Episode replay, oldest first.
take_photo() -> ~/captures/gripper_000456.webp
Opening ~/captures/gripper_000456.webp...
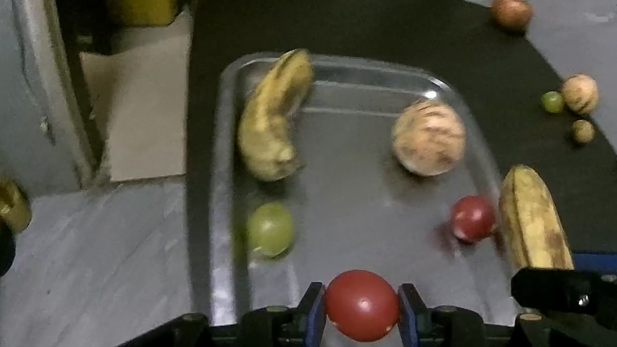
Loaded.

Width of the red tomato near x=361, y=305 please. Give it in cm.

I'd put it at 3 centimeters.

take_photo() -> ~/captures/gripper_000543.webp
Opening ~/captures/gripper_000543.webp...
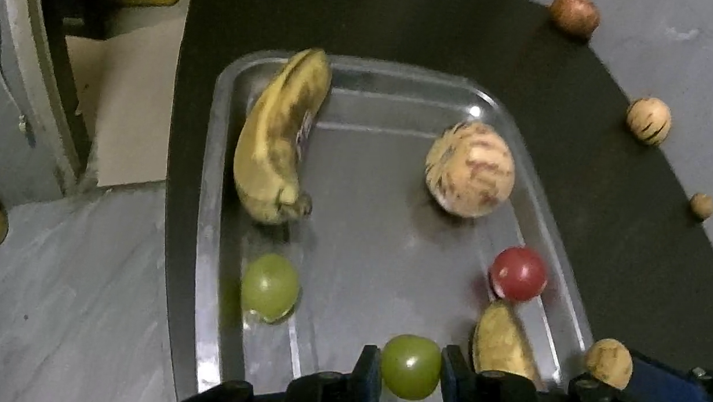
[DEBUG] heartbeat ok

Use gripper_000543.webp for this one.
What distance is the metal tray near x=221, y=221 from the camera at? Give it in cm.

Roughly 18 centimeters from the viewpoint.

